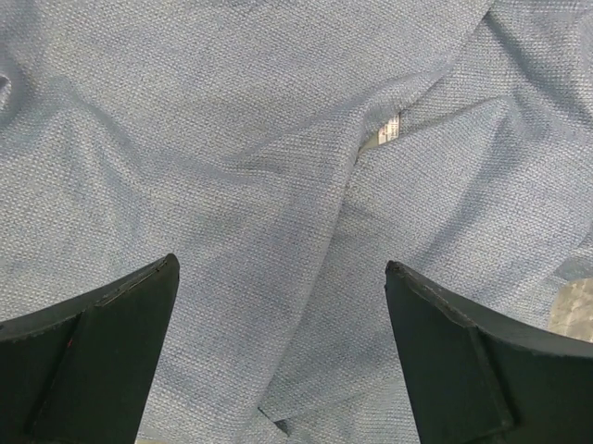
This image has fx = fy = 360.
Operator: How far in the gripper's pointing direction does the small sewn tag at pixel [389, 126] lie beyond the fingertips (inches)?
Robot: 6.8 inches in the pointing direction.
Operator: The small sewn tag at pixel [389, 126]: left or right of the hand?
Robot: Right, judging by the image.
